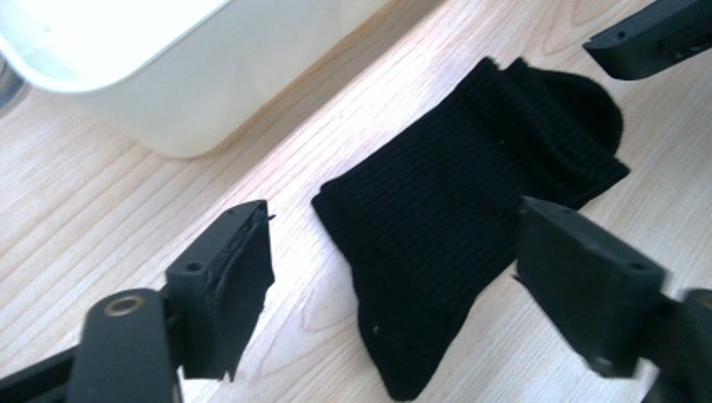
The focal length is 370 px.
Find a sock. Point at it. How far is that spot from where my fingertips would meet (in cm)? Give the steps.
Where the fingertips would meet: pixel (387, 225), depth: about 11.4 cm
Sock: pixel (469, 209), depth: about 17.3 cm
Ahead = object depth - fingertip depth = 17.3 - 11.4 = 5.9 cm
Right of the fingertips: about 4.4 cm
Down from the fingertips: about -0.4 cm
Straight-line distance = sqrt(ahead^2 + right^2 + down^2) = sqrt(5.9^2 + 4.4^2 + (-0.4)^2) = 7.4 cm
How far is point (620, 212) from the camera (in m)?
0.180
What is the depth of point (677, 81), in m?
0.200
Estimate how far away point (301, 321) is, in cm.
16.8
